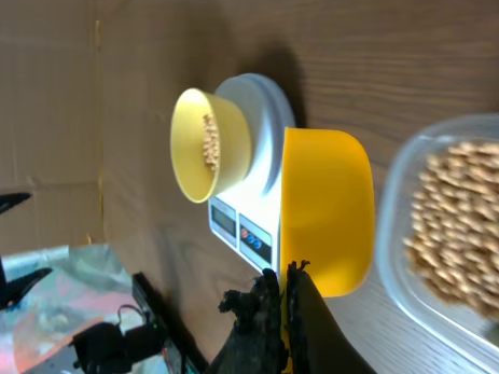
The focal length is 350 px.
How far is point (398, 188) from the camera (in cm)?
19.9
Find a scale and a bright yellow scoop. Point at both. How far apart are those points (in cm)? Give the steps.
Scale: at (246, 206), depth ≈ 40.9 cm
Bright yellow scoop: at (327, 206), depth ≈ 11.4 cm
Offset in the image plane ≈ 5.4 cm
Depth offset = 40.9 − 11.4 = 29.5 cm
Total distance = √(offset in the image plane² + depth offset²) = √(5.4² + 29.5²) = 30.0 cm
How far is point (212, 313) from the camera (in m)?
0.552
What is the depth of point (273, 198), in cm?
36.6
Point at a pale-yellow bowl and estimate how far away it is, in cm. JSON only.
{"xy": [188, 113], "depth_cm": 40.2}
